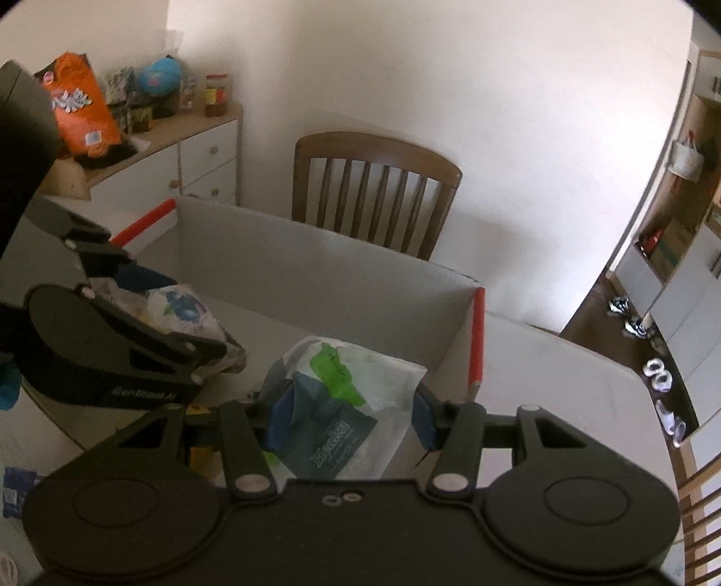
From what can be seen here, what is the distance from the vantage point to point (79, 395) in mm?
83

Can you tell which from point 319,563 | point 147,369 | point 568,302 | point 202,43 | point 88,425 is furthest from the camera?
point 568,302

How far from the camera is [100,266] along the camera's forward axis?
0.505 ft

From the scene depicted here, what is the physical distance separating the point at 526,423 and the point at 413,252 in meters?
0.98

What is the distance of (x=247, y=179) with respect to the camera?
104.2 centimetres

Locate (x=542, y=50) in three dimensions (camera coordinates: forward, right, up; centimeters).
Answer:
(57.8, 50.2, 68.2)

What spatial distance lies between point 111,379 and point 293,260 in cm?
19.4

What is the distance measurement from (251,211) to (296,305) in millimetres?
93

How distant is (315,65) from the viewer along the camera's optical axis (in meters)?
0.76

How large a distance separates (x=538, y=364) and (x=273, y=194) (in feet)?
3.20

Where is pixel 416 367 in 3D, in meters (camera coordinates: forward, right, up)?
(0.134, 0.026, -0.024)

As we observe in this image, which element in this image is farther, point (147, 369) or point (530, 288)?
point (530, 288)

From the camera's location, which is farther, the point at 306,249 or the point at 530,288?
the point at 530,288

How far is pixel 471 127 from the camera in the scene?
789mm

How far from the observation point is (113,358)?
0.316 feet

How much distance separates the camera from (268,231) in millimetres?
262

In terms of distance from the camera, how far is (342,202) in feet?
3.11

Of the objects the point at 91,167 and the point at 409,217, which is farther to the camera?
the point at 409,217

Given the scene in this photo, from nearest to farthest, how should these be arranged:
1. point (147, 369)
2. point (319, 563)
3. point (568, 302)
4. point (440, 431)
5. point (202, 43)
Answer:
point (319, 563) < point (440, 431) < point (147, 369) < point (202, 43) < point (568, 302)

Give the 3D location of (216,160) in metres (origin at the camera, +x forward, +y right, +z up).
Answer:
(0.861, -0.398, 0.433)

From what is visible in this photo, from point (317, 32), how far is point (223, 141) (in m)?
0.42

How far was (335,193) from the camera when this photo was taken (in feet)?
3.07

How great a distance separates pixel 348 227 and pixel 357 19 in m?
0.64
